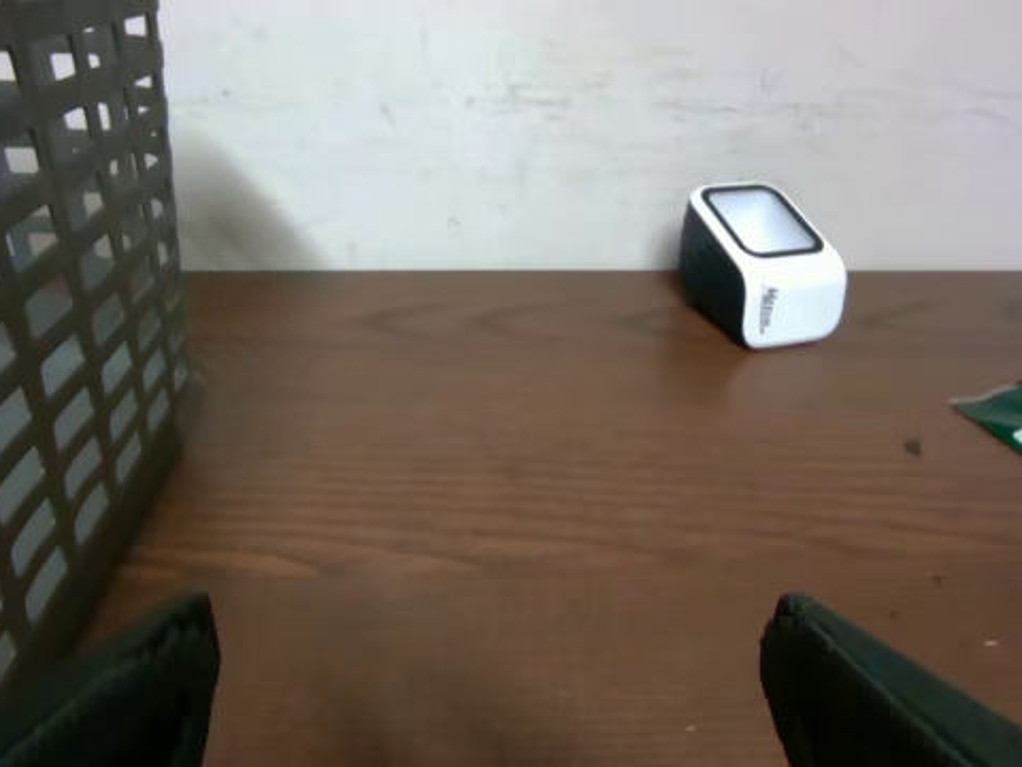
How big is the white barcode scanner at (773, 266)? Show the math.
Actual size ~ 12.0 cm
Edges: (680, 266), (844, 266)
Size in the image = 844 - 680 = 164 px
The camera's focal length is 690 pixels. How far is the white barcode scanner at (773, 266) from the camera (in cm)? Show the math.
Distance = focal length * actual size / size in the image = 690 * 12.0 / 164 = 50.5 cm
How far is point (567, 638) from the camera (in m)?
0.293
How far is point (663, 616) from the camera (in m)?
0.303
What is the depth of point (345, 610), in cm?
30.2
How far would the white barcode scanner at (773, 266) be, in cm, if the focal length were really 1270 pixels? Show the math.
Distance = focal length * actual size / size in the image = 1270 * 12.0 / 164 = 92.9 cm
